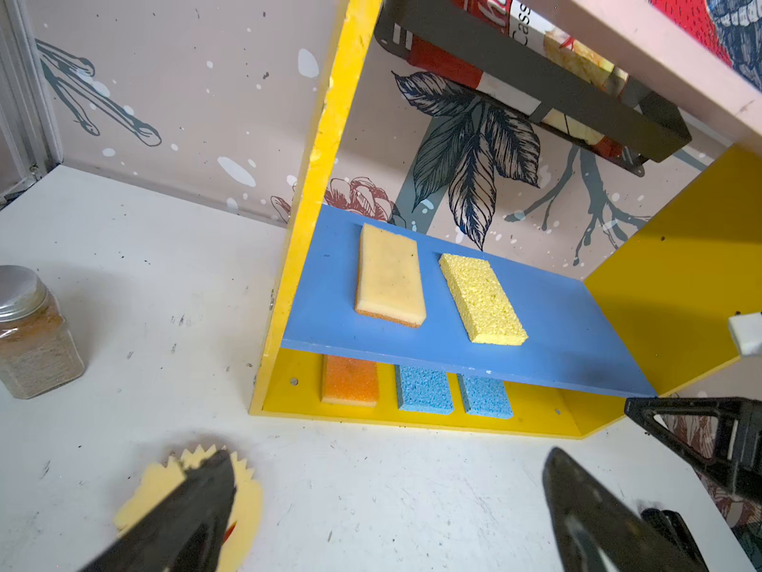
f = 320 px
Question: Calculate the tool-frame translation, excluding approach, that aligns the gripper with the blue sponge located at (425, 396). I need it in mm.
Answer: Right by 55 mm, down by 235 mm.

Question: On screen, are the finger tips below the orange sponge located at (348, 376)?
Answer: Yes.

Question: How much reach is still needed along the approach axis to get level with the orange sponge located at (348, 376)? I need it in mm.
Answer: 245 mm.

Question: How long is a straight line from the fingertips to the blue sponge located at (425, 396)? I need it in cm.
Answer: 35.2 cm.

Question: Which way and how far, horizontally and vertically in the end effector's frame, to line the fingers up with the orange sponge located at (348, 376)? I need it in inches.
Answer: Left by 1.7 in, down by 7.5 in.

